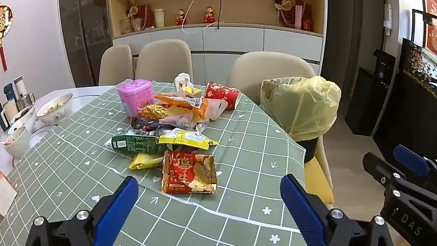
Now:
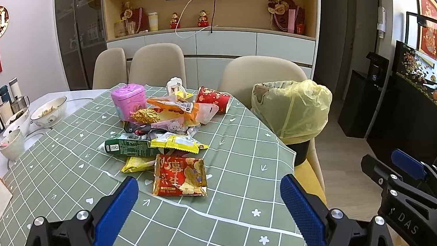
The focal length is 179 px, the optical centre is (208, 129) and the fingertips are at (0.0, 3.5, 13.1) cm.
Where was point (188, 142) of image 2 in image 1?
[198, 138]
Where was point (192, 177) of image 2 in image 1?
[202, 174]
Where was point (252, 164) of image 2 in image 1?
[262, 161]
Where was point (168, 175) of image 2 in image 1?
[177, 172]
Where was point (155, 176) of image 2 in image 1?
[164, 173]
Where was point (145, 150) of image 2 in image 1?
[153, 147]
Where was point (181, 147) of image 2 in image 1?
[190, 143]
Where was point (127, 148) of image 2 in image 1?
[134, 145]
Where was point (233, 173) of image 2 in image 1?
[243, 170]
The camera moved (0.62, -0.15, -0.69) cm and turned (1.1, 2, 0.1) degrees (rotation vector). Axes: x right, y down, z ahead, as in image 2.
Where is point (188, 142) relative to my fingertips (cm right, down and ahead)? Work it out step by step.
Same point in image 1: (198, 138)
Lens distortion: small
With the camera's turn undone = (198, 138) rotated by (-1.1, -2, -0.1) degrees = (192, 141)
Parallax in x = 192 − 188 = 4 px, too small to triangulate
Depth ≈ 28.5 cm
Right of the camera ≈ -3.1 cm
Down from the camera ≈ 2.2 cm
From the fingertips = (right, down, depth) − fingertips = (-3.1, 2.2, 28.5) − (0.0, 3.5, 13.1) = (-3.1, -1.3, 15.4) cm
Is that point where the fingertips would close? no
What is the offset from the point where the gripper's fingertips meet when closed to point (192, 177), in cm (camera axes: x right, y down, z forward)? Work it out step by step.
Same point in image 1: (202, 174)
Lens distortion: small
With the camera's turn undone = (202, 174) rotated by (-1.1, -2, -0.1) degrees = (196, 178)
Parallax in x = 196 − 192 = 4 px, too small to triangulate
Depth ≈ 27.8 cm
Right of the camera = (x − centre x) × depth / focal length = (192 − 208) × 27.8 / 179 = -2.5 cm
Down from the camera = (y − centre y) × depth / focal length = (177 − 129) × 27.8 / 179 = 7.5 cm
From the fingertips = (right, down, depth) − fingertips = (-2.5, 7.5, 27.8) − (0.0, 3.5, 13.1) = (-2.5, 4.0, 14.7) cm
Is that point where the fingertips would close? no
